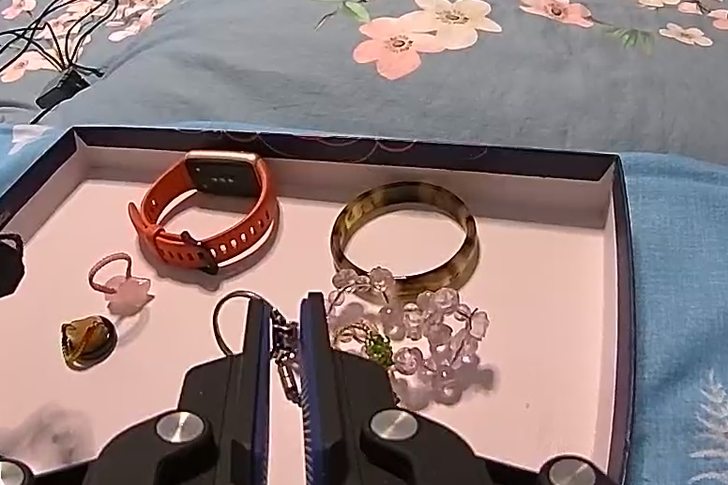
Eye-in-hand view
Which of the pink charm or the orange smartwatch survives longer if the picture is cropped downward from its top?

the pink charm

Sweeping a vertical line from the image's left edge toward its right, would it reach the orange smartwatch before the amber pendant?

no

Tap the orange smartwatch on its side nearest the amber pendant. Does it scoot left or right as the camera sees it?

right

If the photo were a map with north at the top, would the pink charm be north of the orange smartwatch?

no

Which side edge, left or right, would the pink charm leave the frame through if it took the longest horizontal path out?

right

